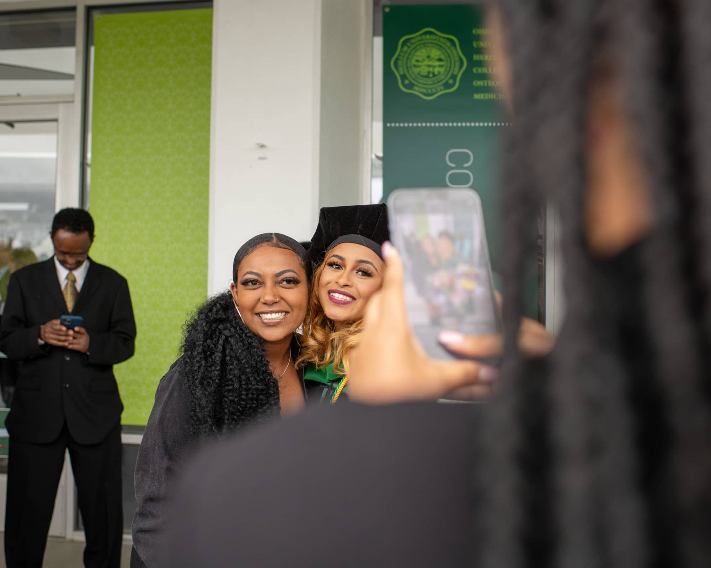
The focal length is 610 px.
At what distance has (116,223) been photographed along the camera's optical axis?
13.5ft

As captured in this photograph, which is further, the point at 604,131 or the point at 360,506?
the point at 360,506

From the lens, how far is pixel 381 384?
1.62 feet

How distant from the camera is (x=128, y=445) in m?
4.12

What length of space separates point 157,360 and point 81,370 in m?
0.76

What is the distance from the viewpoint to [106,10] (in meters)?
4.18

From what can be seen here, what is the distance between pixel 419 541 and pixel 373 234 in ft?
6.95

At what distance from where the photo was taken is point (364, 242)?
249 cm

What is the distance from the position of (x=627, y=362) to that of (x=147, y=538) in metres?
1.68

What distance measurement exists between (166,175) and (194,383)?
8.38 ft

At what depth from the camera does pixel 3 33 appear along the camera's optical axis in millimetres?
4293

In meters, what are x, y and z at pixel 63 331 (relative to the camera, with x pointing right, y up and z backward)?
(-1.58, -0.26, -3.29)

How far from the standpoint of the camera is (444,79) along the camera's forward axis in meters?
3.75

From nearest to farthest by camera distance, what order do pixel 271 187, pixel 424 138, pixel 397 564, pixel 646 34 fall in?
pixel 646 34
pixel 397 564
pixel 271 187
pixel 424 138

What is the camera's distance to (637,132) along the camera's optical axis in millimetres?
345

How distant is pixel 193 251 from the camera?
4074 mm

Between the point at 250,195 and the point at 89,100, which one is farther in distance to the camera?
the point at 89,100

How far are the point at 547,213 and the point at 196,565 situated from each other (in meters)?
0.38

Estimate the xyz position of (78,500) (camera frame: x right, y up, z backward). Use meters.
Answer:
(-1.64, -1.28, -3.60)

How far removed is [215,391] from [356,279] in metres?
0.77

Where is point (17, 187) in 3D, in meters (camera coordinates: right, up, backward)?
(-2.38, 0.68, -4.29)

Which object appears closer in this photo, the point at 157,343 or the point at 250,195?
the point at 250,195

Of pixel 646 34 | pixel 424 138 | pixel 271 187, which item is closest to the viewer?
pixel 646 34
